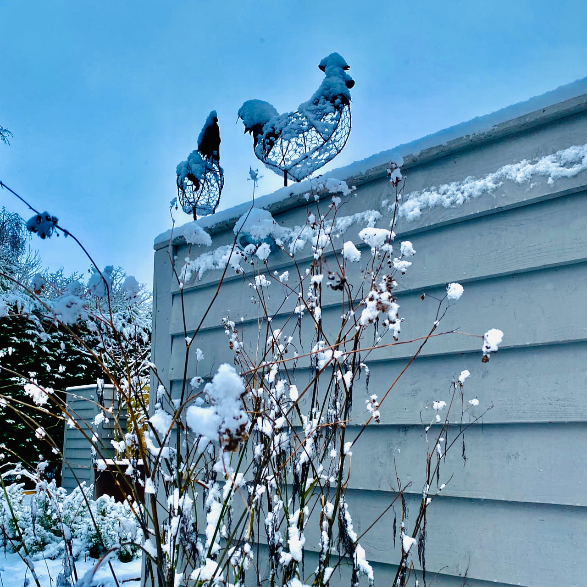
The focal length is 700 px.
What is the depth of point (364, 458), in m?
1.785
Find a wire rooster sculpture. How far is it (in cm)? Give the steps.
Location: (304, 125)
Edges: (262, 161), (353, 82)
Size in the image = √((353 - 262)² + (161 - 82)²) = 121 px
Actual size ≈ 38.0 cm
Distance from the camera = focal length × actual size / size in the image = 700 × 38.0 / 121 = 219.8 cm
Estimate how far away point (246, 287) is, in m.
2.083
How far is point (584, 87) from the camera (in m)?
1.617
